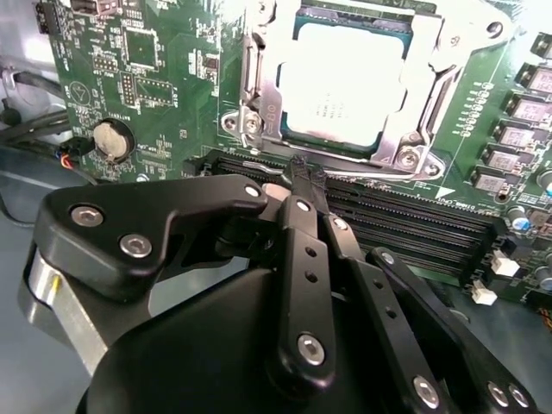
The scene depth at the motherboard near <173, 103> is 16.6 cm.
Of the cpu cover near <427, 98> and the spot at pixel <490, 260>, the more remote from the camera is the spot at pixel <490, 260>.
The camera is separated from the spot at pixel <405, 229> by 16.8 cm.
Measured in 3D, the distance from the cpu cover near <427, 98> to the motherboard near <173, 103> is 11.3 cm.
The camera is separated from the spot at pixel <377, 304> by 8.4 cm.
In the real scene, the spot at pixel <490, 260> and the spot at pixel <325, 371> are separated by 12.5 cm, point to point.
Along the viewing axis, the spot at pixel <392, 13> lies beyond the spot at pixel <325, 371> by 5.8 cm.
